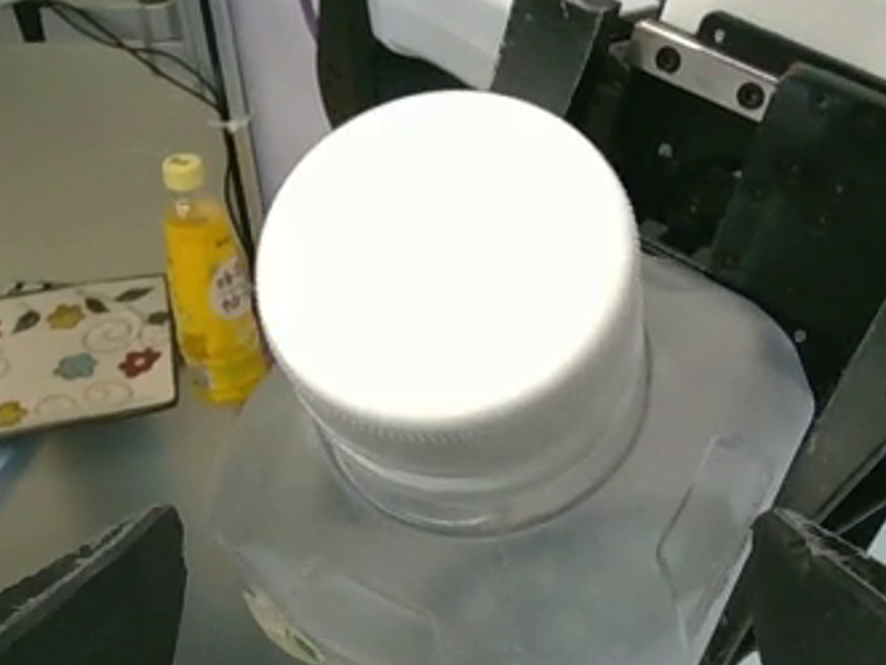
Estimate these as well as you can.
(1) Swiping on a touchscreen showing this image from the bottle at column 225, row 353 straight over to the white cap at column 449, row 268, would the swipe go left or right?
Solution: right
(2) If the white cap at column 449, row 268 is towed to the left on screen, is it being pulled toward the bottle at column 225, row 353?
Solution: yes
